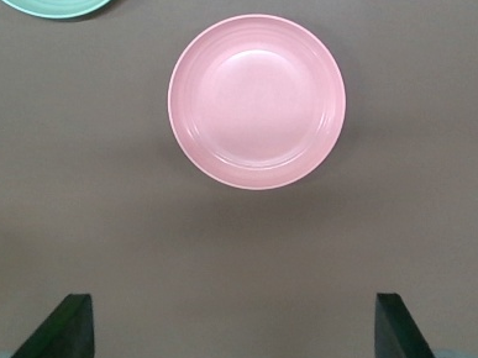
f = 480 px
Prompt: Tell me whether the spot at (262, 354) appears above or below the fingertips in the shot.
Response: below

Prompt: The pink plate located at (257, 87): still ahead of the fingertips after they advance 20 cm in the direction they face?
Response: yes

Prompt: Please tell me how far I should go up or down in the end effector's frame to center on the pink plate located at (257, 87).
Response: up by 7.0 cm

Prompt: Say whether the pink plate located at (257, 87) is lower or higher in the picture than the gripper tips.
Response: higher

